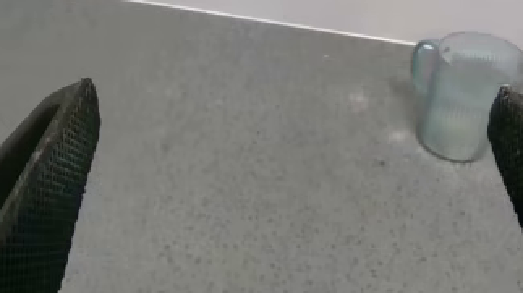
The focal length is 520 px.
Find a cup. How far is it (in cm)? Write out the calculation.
Location: (468, 62)
Edge pixels: (424, 144), (484, 35)
Span in pixels = sqrt((484 - 424)^2 + (144 - 35)^2) = 124 px
True span ≈ 12.3 cm
Depth = focal length * true span / span in pixels = 520 * 12.3 / 124 = 51.6 cm
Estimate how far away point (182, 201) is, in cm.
48.4
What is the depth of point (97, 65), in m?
0.648
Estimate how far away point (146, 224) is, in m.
0.463
